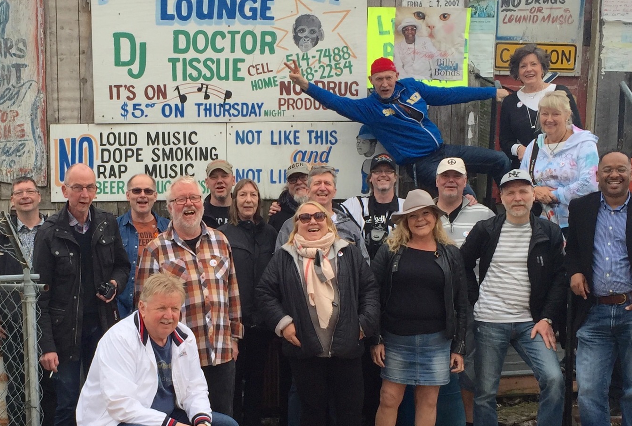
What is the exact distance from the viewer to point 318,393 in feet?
17.5

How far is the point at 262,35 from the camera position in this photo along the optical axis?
734 cm

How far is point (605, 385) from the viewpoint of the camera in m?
5.50

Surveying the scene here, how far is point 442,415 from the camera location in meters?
6.51

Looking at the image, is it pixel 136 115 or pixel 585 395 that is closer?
pixel 585 395

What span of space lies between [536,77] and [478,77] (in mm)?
923

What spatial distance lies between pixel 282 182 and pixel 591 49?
2998mm

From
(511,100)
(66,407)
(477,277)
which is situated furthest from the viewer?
(511,100)

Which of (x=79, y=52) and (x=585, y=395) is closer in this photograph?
(x=585, y=395)

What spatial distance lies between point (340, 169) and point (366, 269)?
209 centimetres

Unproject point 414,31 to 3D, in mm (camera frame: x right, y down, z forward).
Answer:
(843, -1584, 7511)

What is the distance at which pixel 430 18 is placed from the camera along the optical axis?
7.51 meters

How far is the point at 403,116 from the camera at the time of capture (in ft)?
22.6

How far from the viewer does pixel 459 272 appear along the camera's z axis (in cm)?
559

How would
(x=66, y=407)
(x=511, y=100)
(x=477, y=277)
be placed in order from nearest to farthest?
(x=66, y=407) < (x=477, y=277) < (x=511, y=100)

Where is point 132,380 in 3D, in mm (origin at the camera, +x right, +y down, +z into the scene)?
(-945, 864, 4219)

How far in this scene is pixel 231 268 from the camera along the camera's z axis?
17.1ft

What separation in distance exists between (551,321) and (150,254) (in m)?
2.67

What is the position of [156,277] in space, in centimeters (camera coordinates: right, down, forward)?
(-84, 34, 433)

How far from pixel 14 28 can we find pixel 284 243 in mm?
3294

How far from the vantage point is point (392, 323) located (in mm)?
5526

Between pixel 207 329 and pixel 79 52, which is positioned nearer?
pixel 207 329

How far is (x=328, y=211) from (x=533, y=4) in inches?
129
